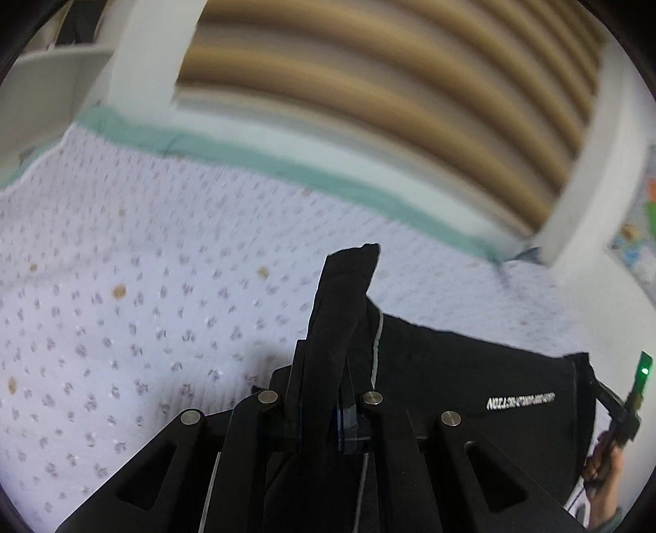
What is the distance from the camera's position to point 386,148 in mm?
638

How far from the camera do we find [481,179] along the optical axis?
0.68 meters

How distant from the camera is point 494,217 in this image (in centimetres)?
79.1

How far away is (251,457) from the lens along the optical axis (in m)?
0.05

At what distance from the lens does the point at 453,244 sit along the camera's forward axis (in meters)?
0.72

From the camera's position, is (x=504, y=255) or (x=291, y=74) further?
(x=504, y=255)

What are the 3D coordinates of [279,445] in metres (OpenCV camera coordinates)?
(-0.014, 0.052, 0.067)

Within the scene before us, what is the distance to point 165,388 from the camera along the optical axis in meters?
0.20

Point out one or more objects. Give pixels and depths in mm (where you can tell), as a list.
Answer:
- white bedspread (144, 308): 241 mm
- black garment (472, 369)
- green sheet (287, 164): 620 mm

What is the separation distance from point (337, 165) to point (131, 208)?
0.54 meters

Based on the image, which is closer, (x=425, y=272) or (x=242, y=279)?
(x=242, y=279)

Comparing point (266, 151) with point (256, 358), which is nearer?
point (256, 358)

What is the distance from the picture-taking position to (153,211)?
0.36m

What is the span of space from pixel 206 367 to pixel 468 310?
541 mm

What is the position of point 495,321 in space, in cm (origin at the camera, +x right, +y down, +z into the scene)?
(43.8, 10.5, 54.0)

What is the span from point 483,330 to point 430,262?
0.21 m

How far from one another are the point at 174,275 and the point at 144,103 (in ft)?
2.12

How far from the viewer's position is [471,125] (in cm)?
56.5
